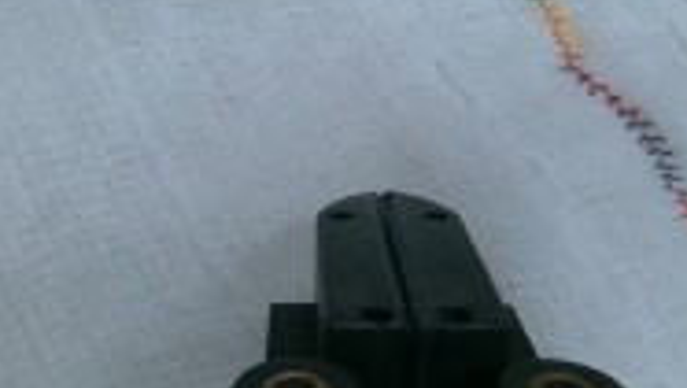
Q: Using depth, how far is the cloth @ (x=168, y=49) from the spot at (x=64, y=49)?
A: Looks like 18 mm.
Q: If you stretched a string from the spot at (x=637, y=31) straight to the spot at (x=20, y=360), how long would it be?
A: Around 113 mm, point to point.
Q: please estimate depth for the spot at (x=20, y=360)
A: Depth: 112 mm.
